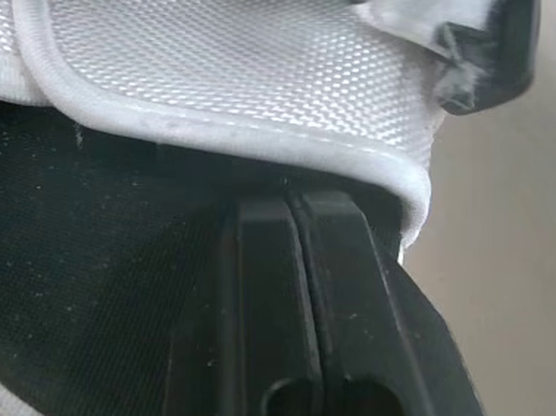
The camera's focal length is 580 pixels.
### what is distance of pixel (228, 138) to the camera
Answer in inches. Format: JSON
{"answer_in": 3.7}

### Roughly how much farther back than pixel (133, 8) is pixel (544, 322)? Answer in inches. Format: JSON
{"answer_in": 1.3}

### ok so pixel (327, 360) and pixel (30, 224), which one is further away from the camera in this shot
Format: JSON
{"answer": "pixel (30, 224)"}

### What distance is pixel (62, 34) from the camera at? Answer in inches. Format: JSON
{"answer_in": 3.5}

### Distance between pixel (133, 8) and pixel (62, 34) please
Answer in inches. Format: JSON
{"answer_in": 0.5}

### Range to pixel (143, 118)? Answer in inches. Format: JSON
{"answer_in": 3.4}

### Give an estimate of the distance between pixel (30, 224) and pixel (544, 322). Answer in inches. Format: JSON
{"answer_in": 4.1}

